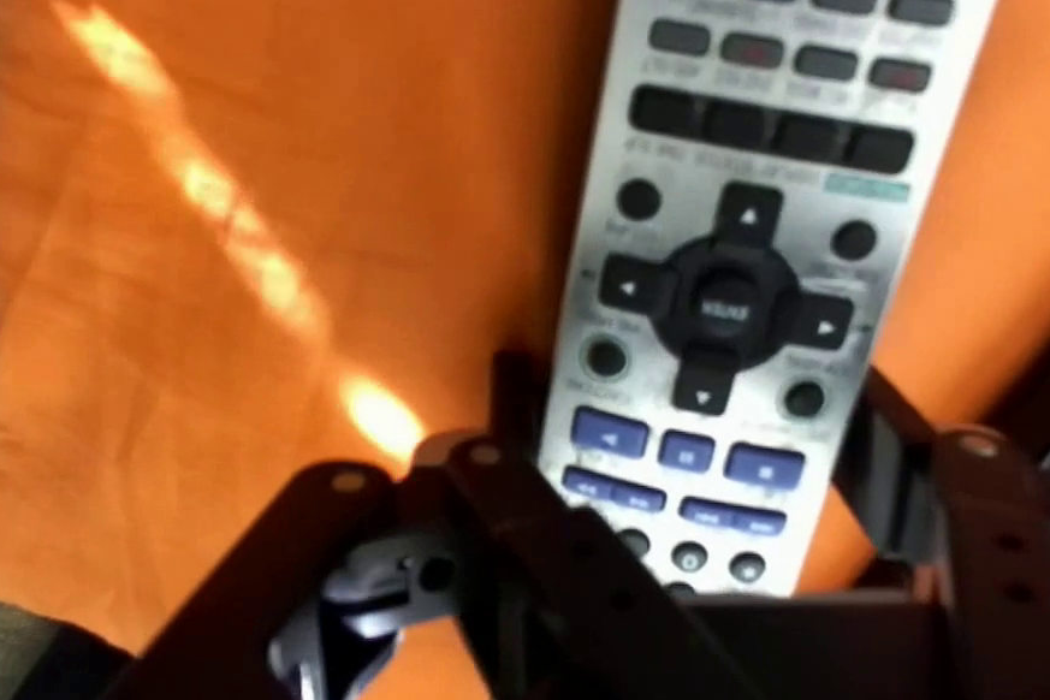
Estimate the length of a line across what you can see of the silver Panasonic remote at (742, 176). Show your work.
Real size ≈ 5.2 cm
Endpoints: (597, 126), (913, 235)
Apparent size = √((913 − 597)² + (235 − 126)²) = 334 px
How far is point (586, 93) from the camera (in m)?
0.147
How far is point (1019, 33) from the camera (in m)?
0.152
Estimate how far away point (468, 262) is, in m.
0.159
